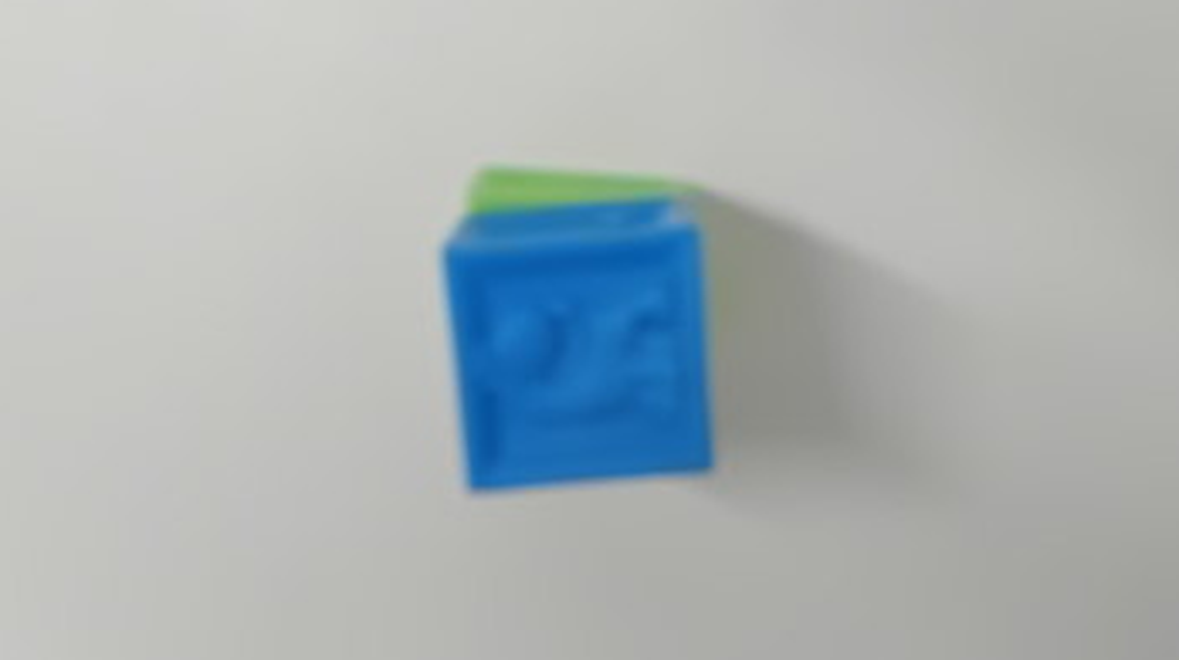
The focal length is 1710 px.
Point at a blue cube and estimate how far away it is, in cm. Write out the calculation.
Position in the image: (574, 299)
Edges: (569, 209), (591, 478)
Size in pixels = sqrt((591 - 569)^2 + (478 - 209)^2) = 270 px
Actual size: about 6.0 cm
Distance = focal length * actual size / size in pixels = 1710 * 6.0 / 270 = 38.0 cm
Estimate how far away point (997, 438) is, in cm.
46.9
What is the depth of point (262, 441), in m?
0.469
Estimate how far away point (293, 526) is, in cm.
47.5
